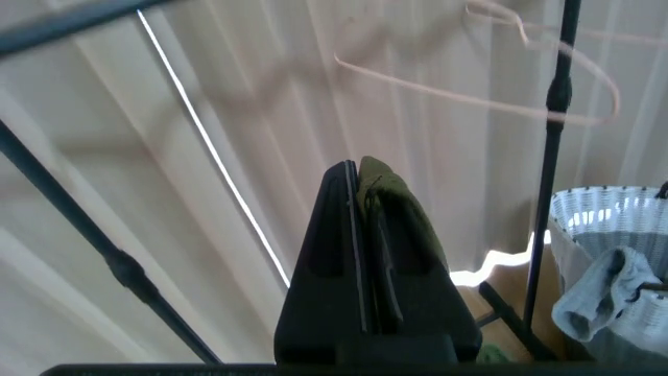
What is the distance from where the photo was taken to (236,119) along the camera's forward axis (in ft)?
2.080

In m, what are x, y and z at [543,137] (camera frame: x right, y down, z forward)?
(0.580, -0.130, 0.907)

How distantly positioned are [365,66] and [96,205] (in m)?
0.564

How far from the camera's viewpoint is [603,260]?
0.584 m

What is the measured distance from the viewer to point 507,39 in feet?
2.338

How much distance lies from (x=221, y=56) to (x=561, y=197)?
0.840m

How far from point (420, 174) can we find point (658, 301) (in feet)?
1.608

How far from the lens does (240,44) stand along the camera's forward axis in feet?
1.892

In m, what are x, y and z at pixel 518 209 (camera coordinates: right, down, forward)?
(0.582, 0.074, 1.032)

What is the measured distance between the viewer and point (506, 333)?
1021 millimetres

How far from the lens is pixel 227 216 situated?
74.4 cm

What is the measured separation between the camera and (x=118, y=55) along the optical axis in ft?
1.740

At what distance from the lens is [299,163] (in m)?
0.734

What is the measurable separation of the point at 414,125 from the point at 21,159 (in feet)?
2.174

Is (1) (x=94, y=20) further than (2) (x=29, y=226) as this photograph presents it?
No

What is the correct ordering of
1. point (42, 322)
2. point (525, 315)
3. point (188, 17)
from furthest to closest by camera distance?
1. point (525, 315)
2. point (42, 322)
3. point (188, 17)

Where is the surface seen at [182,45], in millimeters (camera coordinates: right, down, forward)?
(-228, -218, 527)

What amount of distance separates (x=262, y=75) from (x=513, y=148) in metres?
0.682

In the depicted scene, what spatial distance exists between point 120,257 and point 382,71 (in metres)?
0.542

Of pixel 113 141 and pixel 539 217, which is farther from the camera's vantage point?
pixel 539 217

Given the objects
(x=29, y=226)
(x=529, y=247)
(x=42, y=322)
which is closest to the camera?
(x=29, y=226)

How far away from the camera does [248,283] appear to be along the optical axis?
2.965 ft

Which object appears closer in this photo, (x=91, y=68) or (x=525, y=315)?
(x=91, y=68)
